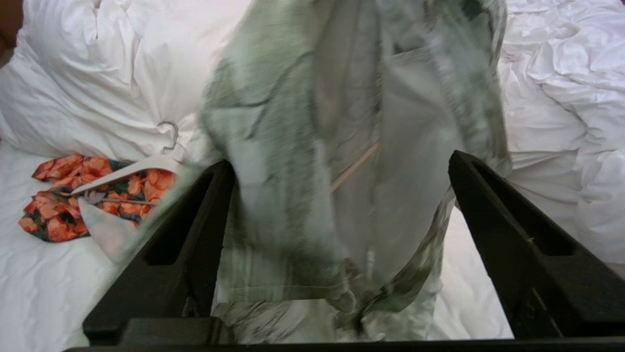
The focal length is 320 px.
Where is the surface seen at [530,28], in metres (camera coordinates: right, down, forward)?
(0.783, -0.542, 1.121)

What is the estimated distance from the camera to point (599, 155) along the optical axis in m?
0.838

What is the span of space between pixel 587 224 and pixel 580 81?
42.4 centimetres

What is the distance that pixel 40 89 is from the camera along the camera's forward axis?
89.1 cm

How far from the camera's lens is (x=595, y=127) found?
86.2 centimetres

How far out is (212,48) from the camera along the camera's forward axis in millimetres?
871

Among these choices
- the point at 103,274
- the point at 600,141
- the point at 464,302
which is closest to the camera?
the point at 464,302

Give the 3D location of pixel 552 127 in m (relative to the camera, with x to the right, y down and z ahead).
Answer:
(0.733, -0.155, 0.949)

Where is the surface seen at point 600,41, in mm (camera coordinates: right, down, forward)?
(979, -465, 1061)

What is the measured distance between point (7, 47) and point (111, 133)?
0.831 meters

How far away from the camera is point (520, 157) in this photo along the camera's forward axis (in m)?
1.030

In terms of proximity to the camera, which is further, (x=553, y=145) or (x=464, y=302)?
(x=553, y=145)

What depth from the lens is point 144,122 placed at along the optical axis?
2.823ft

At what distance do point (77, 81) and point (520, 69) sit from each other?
1331 mm

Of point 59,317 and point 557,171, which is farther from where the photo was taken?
point 557,171

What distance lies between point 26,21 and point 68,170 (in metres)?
0.426

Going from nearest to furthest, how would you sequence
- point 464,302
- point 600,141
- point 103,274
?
point 464,302, point 103,274, point 600,141

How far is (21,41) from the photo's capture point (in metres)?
0.916

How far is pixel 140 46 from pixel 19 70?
1.362 ft

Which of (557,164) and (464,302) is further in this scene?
(557,164)

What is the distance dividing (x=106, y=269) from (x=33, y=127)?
20.90 inches

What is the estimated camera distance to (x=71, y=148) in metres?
0.907

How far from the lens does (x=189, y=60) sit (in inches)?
33.22
